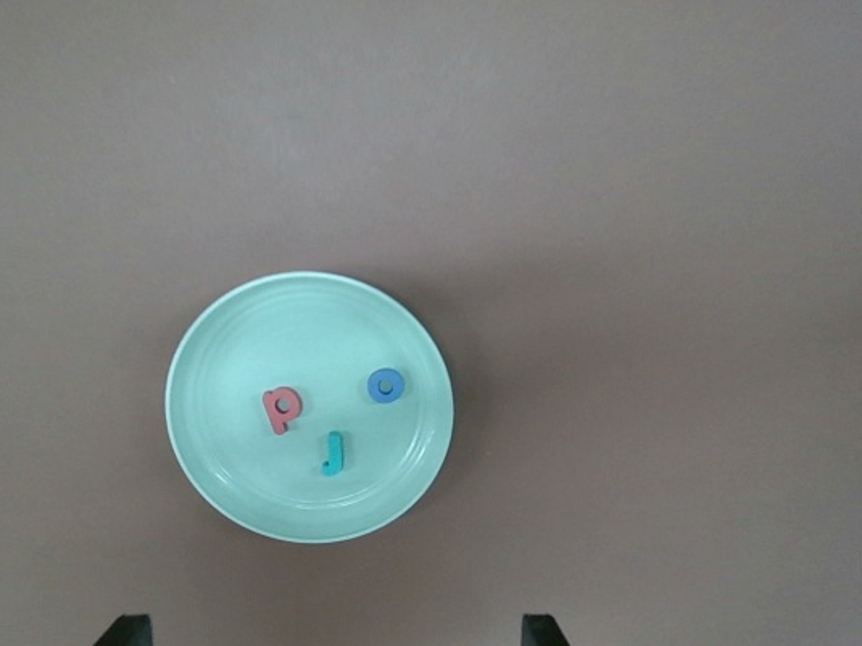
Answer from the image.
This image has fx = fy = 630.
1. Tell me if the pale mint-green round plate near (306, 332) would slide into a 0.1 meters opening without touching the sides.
No.
